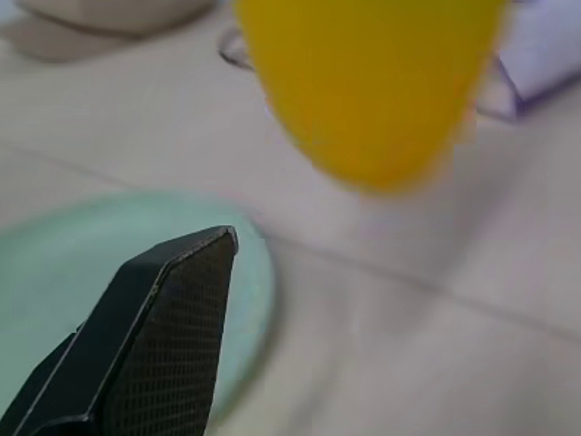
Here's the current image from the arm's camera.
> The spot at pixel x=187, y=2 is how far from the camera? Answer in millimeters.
720 mm
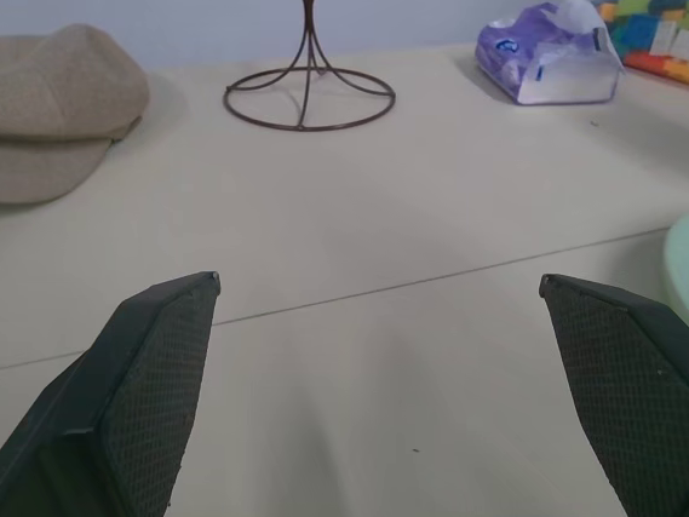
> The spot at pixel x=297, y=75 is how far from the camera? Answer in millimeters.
487 mm
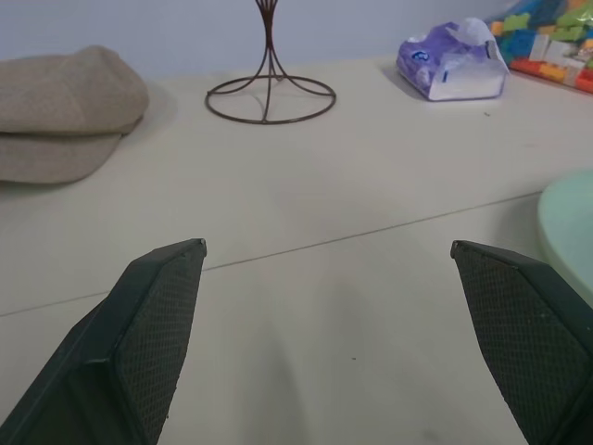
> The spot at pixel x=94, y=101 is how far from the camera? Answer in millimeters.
322 mm
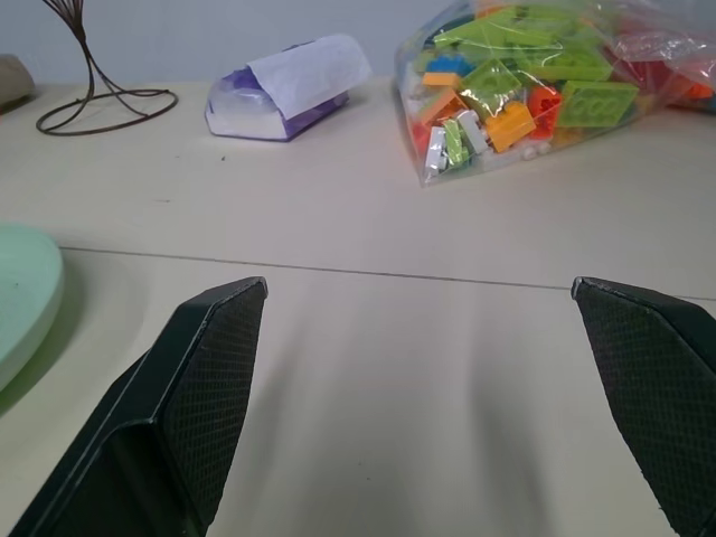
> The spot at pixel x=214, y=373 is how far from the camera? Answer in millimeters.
72 mm
